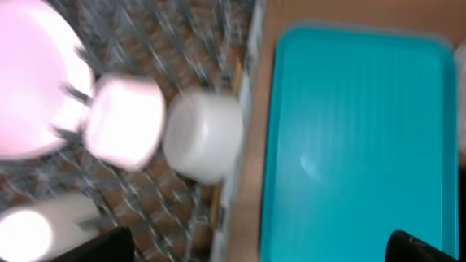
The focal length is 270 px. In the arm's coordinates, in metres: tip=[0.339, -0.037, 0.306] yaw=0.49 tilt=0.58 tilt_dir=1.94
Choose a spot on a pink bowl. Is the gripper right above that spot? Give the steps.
Pink bowl: at (42, 66)
Where the gripper would land: (244, 193)
Error right in the picture: about -0.253 m
Error up in the picture: about 0.157 m
Picture right, in the arm's axes = (cos(yaw), sin(yaw)) = (cos(0.49), sin(0.49)) = (0.882, 0.471)
Picture up, in the arm's axes = (-sin(yaw), cos(yaw)) = (-0.471, 0.882)
Move = error right * picture right + error up * picture up = -0.253 * (0.882, 0.471) + 0.157 * (-0.471, 0.882) = (-0.297, 0.019) m
Target = tip + move = (0.339, -0.037) + (-0.297, 0.019) = (0.042, -0.018) m
Distance to move = sqrt((-0.297)^2 + 0.019^2) = 0.298 m
Lined up (within 0.02 m)? 0.298 >= 0.02, so no
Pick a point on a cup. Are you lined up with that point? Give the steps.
Cup: at (205, 124)
Where the gripper would land: (244, 193)
Error right in the picture: about -0.044 m
Error up in the picture: about 0.079 m
Picture right, in the arm's axes = (cos(yaw), sin(yaw)) = (cos(0.49), sin(0.49)) = (0.882, 0.471)
Picture up, in the arm's axes = (-sin(yaw), cos(yaw)) = (-0.471, 0.882)
Move = error right * picture right + error up * picture up = -0.044 * (0.882, 0.471) + 0.079 * (-0.471, 0.882) = (-0.076, 0.049) m
Target = tip + move = (0.339, -0.037) + (-0.076, 0.049) = (0.263, 0.012) m
Distance to move = sqrt((-0.076)^2 + 0.049^2) = 0.090 m
Lined up (within 0.02 m)? 0.090 >= 0.02, so no
